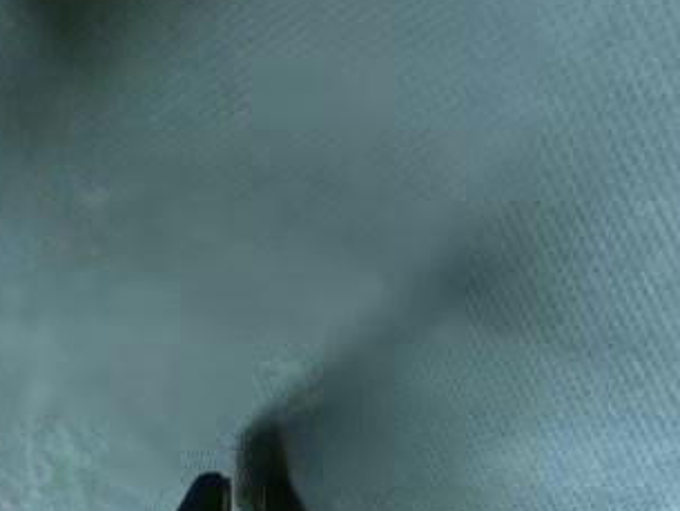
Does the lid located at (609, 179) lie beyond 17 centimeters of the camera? No.
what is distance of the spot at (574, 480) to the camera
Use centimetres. Around 8.3 centimeters.
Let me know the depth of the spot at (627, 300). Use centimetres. Around 7.4 centimeters.
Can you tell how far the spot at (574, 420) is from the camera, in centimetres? Around 8.0 centimeters.
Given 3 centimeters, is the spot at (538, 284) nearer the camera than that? No.
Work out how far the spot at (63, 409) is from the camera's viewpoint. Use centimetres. Around 9.9 centimeters.
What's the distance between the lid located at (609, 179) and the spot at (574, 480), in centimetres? Around 3.4 centimeters.
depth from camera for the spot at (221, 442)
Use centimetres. Around 9.3 centimeters.
